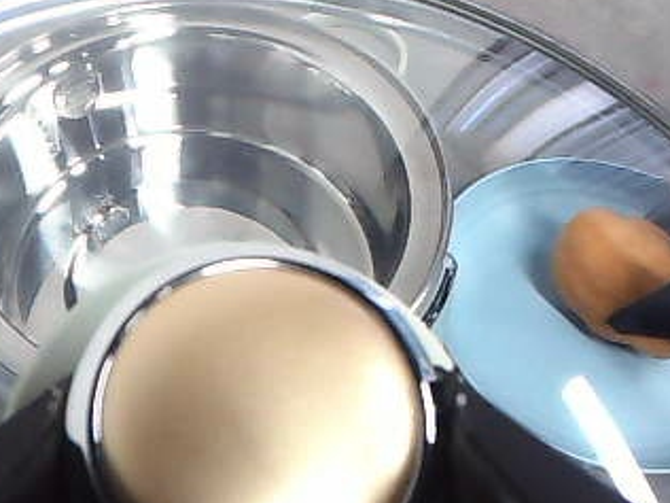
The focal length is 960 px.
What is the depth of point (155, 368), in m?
0.108
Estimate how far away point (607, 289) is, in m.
0.504
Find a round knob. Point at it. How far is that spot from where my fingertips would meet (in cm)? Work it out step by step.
Where the fingertips would meet: at (254, 401), depth: about 13.3 cm
Round knob: at (261, 395), depth: about 10.7 cm
Ahead = object depth - fingertip depth = 10.7 - 13.3 = -2.6 cm
Right of the fingertips: about 0.1 cm
Down from the fingertips: about -0.6 cm
Straight-line distance = sqrt(ahead^2 + right^2 + down^2) = sqrt((-2.6)^2 + 0.1^2 + (-0.6)^2) = 2.7 cm
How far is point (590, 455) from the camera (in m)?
0.496
